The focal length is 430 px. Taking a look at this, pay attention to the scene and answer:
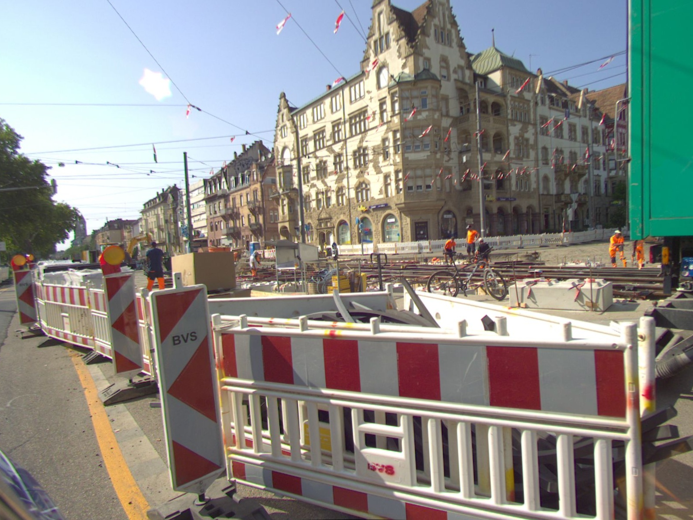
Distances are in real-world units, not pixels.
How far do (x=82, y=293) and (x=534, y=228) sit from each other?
157 ft

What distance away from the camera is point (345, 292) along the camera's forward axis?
1032cm

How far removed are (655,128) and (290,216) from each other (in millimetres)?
57287

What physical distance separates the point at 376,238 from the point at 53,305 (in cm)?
3874

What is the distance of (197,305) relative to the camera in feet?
35.3

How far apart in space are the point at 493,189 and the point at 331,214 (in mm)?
18948

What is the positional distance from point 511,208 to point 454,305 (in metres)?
39.7

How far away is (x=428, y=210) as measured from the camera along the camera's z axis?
3977cm

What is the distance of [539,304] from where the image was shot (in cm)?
753

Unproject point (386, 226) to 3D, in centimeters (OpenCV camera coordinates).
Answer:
(422, -337, 4419)

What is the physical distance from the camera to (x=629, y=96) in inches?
119

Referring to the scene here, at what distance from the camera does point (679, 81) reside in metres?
2.88

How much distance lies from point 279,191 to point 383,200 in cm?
2127

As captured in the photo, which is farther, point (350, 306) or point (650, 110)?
point (350, 306)

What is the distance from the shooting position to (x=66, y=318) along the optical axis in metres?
6.89

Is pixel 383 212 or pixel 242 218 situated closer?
pixel 383 212

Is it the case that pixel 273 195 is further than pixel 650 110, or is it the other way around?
pixel 273 195

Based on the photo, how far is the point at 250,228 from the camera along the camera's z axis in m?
72.5

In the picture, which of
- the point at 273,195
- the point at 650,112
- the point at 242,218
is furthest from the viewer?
the point at 242,218

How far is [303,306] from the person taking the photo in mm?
9427

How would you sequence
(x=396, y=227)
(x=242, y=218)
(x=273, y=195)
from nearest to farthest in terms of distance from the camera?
1. (x=396, y=227)
2. (x=273, y=195)
3. (x=242, y=218)

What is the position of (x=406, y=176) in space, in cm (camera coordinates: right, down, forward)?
(564, -756, 3990)

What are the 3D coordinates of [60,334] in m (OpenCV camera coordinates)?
(-4.99, 1.26, 7.68)
